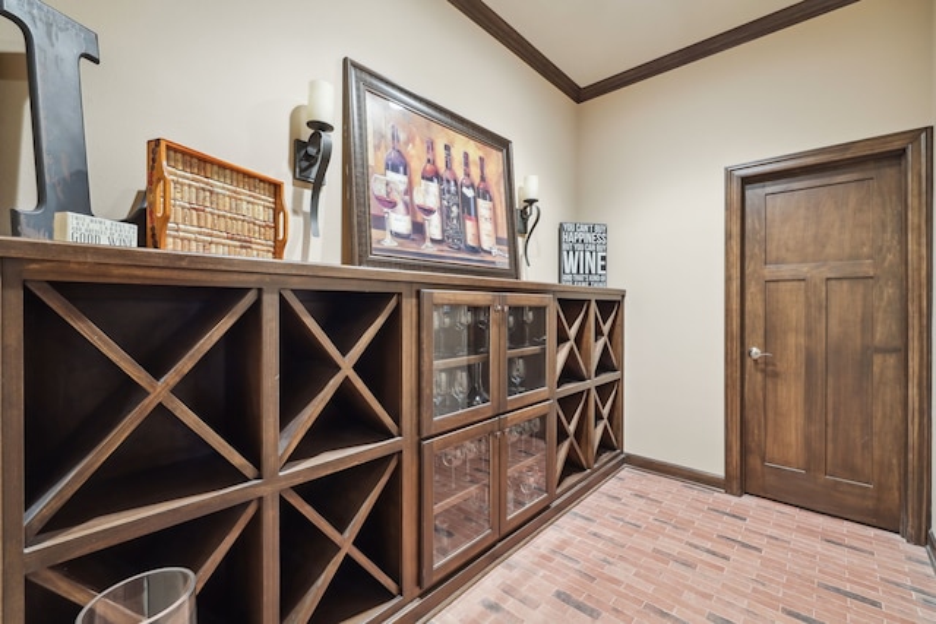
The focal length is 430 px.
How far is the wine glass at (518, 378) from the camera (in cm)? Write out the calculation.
Opposite edges: (517, 357), (516, 394)
Physical size: about 18.7 cm
Size in the image = sqrt((517 - 516)^2 + (394 - 357)^2) = 37 px
Depth = focal length * physical size / size in the image = 430 * 18.7 / 37 = 217.3 cm
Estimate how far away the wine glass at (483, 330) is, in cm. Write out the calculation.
Opposite edges: (482, 307), (483, 353)
Physical size: about 20.6 cm
Size in the image = sqrt((483 - 482)^2 + (353 - 307)^2) = 46 px
Depth = focal length * physical size / size in the image = 430 * 20.6 / 46 = 192.6 cm
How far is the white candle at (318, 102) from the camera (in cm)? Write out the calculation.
Opposite edges: (322, 80), (319, 122)
Physical size: about 16.2 cm
Size in the image = sqrt((322 - 319)^2 + (122 - 80)^2) = 42 px
Depth = focal length * physical size / size in the image = 430 * 16.2 / 42 = 165.9 cm
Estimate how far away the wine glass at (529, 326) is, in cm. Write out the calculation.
Opposite edges: (529, 306), (529, 346)
Physical size: about 20.3 cm
Size in the image = 346 - 306 = 40 px
Depth = focal length * physical size / size in the image = 430 * 20.3 / 40 = 218.2 cm
